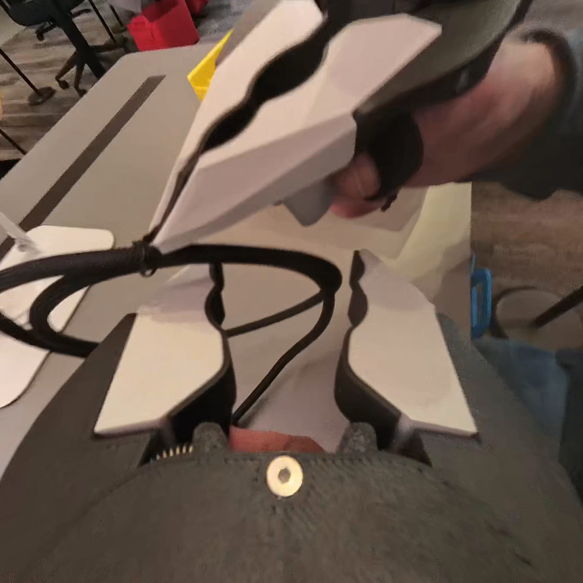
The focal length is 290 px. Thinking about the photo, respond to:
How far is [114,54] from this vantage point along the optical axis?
248.2cm

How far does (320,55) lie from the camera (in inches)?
3.80

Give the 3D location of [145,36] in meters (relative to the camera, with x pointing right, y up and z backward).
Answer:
(-1.106, 1.939, -2.052)

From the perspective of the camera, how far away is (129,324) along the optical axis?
0.085 metres

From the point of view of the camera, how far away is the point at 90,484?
5.3cm

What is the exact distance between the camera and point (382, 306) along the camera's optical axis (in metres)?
0.093

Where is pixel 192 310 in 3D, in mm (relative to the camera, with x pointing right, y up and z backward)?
(-31, -5, -90)

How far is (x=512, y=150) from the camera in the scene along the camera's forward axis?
162mm

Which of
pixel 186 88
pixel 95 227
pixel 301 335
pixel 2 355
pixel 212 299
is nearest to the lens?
pixel 212 299

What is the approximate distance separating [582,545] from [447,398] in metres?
0.026

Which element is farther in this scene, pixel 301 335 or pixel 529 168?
pixel 301 335

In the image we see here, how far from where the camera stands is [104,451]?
0.057 m

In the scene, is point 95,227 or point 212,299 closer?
point 212,299

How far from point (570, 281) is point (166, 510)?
4.193 feet

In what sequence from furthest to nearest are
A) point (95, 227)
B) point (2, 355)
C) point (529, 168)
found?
point (95, 227) → point (2, 355) → point (529, 168)

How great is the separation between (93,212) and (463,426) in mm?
502

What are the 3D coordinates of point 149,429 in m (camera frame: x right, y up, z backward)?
(-0.030, -0.028, -0.061)

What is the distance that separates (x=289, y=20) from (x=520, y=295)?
1.095 metres

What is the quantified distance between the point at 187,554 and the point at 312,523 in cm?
1.8

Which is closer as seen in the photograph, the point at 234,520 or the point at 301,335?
the point at 234,520

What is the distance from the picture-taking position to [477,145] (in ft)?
0.470

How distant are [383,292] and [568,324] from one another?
108.8 centimetres

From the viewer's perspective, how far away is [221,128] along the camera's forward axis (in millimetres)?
86
